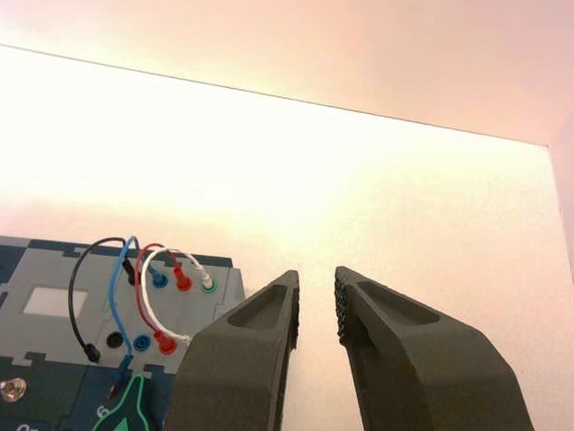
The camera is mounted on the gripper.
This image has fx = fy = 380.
Q1. Work out how far the point at (573,232) is from the camera's viewpoint.
A. 48cm
B. 90cm
A1. A.

Q2. How far away from the viewer does the point at (426,381) sit?
A. 2cm
B. 4cm
C. 3cm
D. 7cm
A2. D.

Q3. How far apart, point to point, are the point at (435,217) and the point at (426,381)?
A. 47cm
B. 23cm
C. 12cm
A3. A.

Q4. Compare the point at (362,165) with the point at (89,277): which one is closer to the camera?
A. the point at (89,277)
B. the point at (362,165)
A4. A.

Q5. Tell me whether the point at (77,106) is closer to the camera than the point at (13,217).
A. Yes
B. No
A5. B.

Q6. Find the depth of the point at (435,217).
A. 31cm
B. 50cm
C. 19cm
D. 11cm
A6. B.

Q7. how far away is the point at (573,232) from the point at (362,165)
A. 17cm
B. 28cm
A7. B.

Q8. If you measured straight from the point at (77,106) to the point at (13,217) with a ruler, what would you get?
A. 11cm
B. 21cm
C. 42cm
A8. B.

